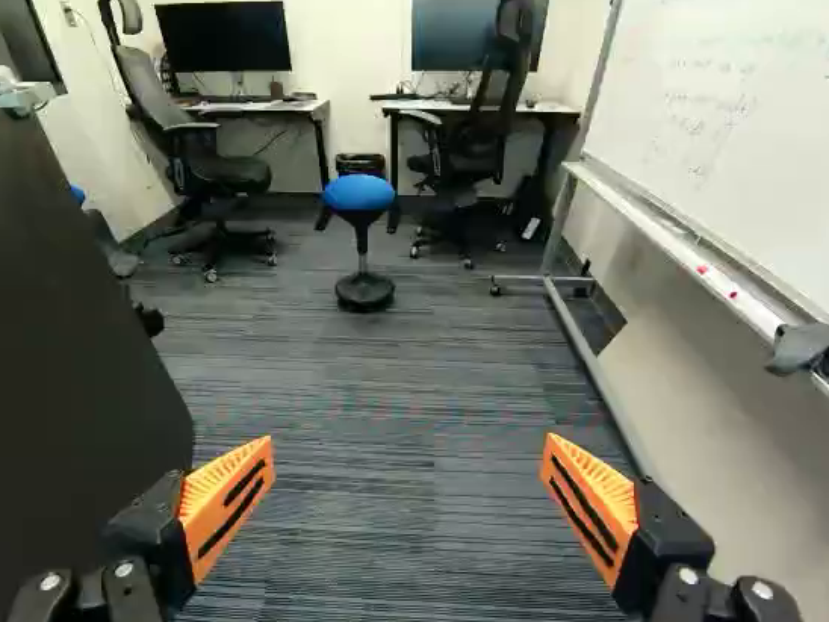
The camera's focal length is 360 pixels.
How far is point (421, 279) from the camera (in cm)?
214.4
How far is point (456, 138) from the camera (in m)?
1.889
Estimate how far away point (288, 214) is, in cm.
292.9
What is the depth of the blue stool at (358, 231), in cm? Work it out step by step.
Actual size ≈ 61.2 cm
Endpoints: (358, 174), (358, 311)
Size in pixels = 311 - 174 = 137 px
Depth = focal length * actual size / size in pixels = 360 * 61.2 / 137 = 160.8 cm
